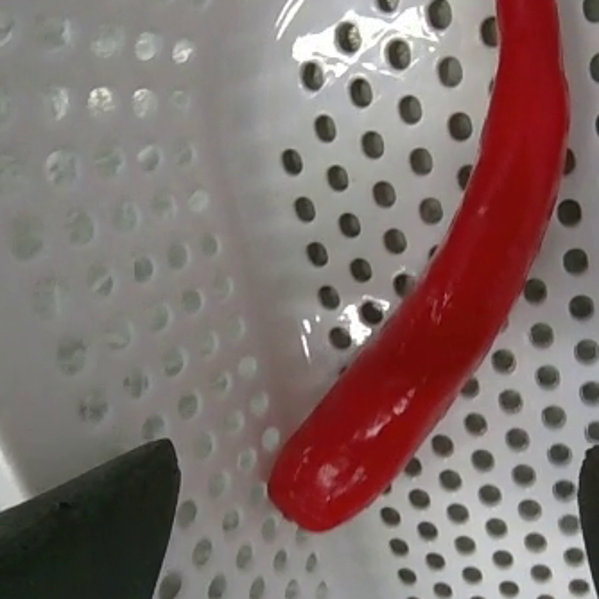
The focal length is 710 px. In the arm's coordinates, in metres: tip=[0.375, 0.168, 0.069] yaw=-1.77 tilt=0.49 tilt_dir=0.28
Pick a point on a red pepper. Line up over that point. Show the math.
Red pepper: at (402, 382)
Going straight down, the gripper lands at: (395, 419)
Offset right in the image ≈ 0.001 m
Offset up in the image ≈ 0.008 m
Image right, in the arm's axes = (cos(yaw), sin(yaw)) = (cos(-1.77), sin(-1.77)) = (-0.198, -0.980)
Image up, in the arm's axes = (-sin(yaw), cos(yaw)) = (0.980, -0.198)
Move = offset right · image right + offset up · image up = 0.001 · (-0.198, -0.980) + 0.008 · (0.980, -0.198) = (0.008, -0.003) m
Target = tip + move = (0.375, 0.168) + (0.008, -0.003) = (0.383, 0.165) m
Length of the move = √(0.008² + (-0.003)²) = 0.009 m
Lined up already (within 0.02 m)? 0.009 < 0.02, so yes
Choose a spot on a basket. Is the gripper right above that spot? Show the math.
Basket: at (151, 180)
Going straight down, the gripper lands at: (395, 419)
Offset right in the image ≈ -0.053 m
Offset up in the image ≈ 0.054 m
Image right, in the arm's axes = (cos(yaw), sin(yaw)) = (cos(-1.77), sin(-1.77)) = (-0.198, -0.980)
Image up, in the arm's axes = (-sin(yaw), cos(yaw)) = (0.980, -0.198)
Move = offset right · image right + offset up · image up = -0.053 · (-0.198, -0.980) + 0.054 · (0.980, -0.198) = (0.063, 0.041) m
Target = tip + move = (0.375, 0.168) + (0.063, 0.041) = (0.438, 0.209) m
Length of the move = √(0.063² + 0.041²) = 0.075 m
Lined up (within 0.02 m)? 0.075 ≥ 0.02, so no
